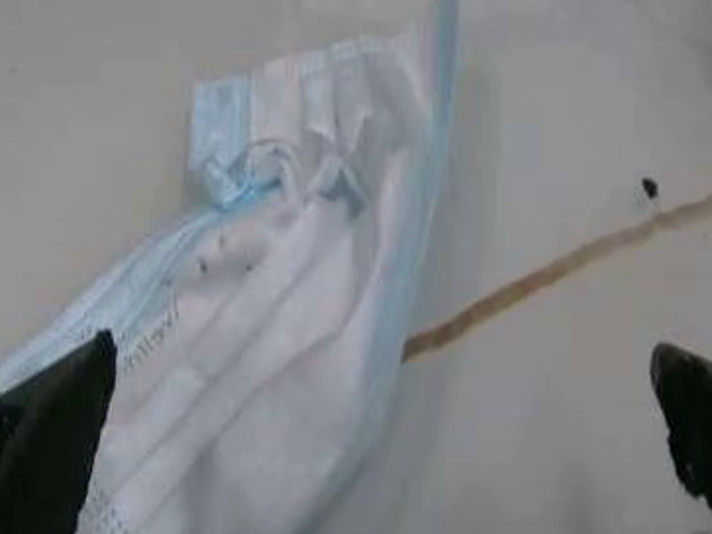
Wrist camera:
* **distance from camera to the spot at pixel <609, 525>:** 12.6 cm
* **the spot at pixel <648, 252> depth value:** 16.2 cm
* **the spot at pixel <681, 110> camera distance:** 18.8 cm
